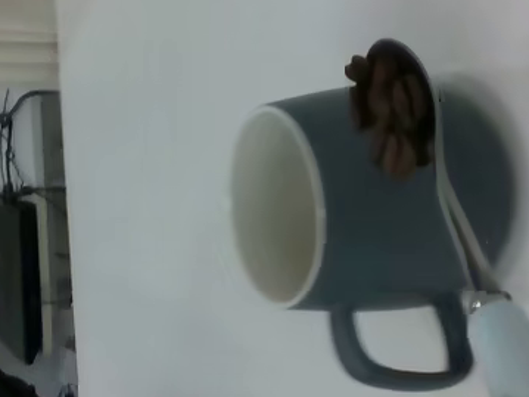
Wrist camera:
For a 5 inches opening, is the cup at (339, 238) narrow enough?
yes
